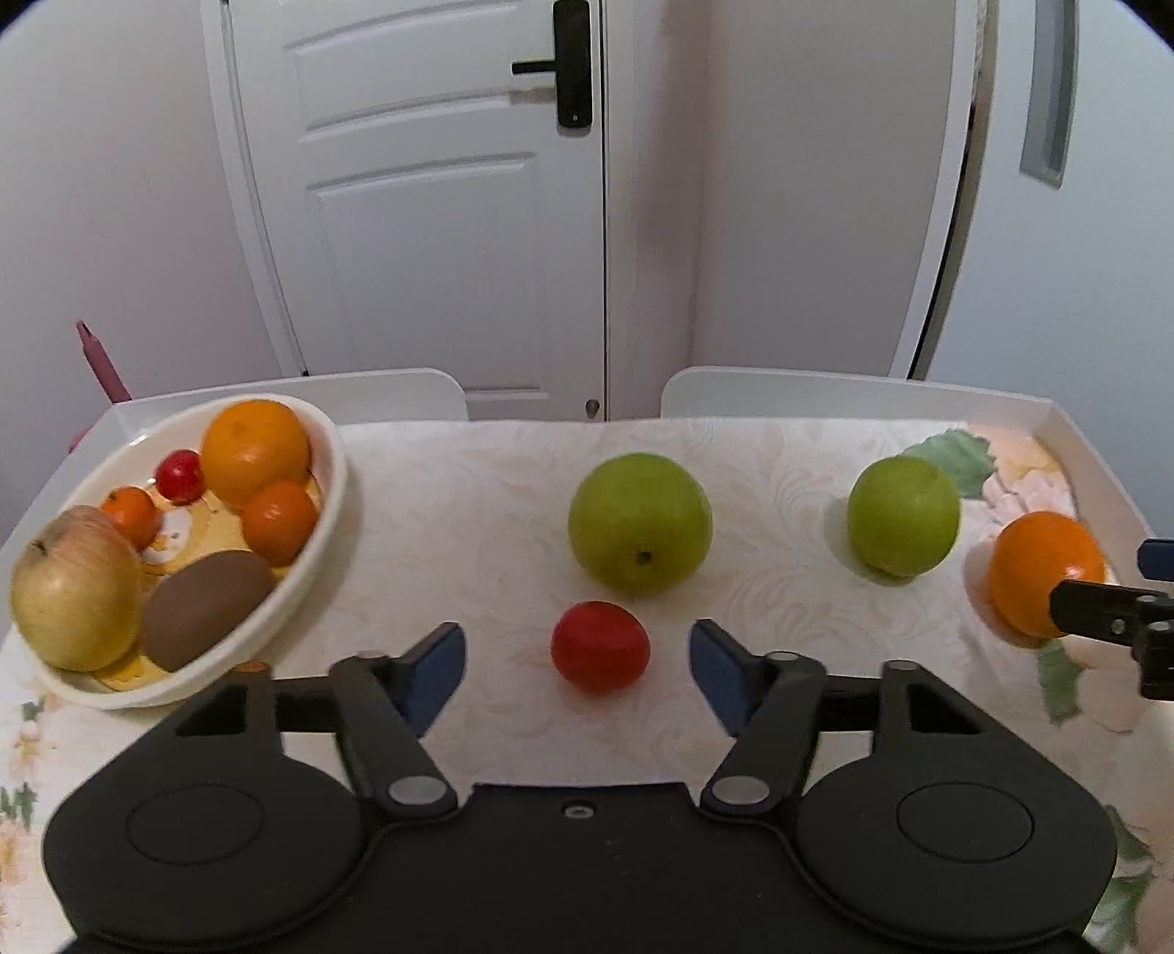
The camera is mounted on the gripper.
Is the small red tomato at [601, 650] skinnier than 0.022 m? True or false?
false
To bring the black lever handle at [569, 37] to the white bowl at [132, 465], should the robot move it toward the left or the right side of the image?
left
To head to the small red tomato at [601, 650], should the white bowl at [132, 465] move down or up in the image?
down
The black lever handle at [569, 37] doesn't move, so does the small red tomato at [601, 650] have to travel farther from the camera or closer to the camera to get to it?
farther
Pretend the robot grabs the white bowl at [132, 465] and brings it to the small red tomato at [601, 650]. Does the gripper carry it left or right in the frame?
right
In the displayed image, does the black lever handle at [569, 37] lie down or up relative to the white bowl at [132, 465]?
up
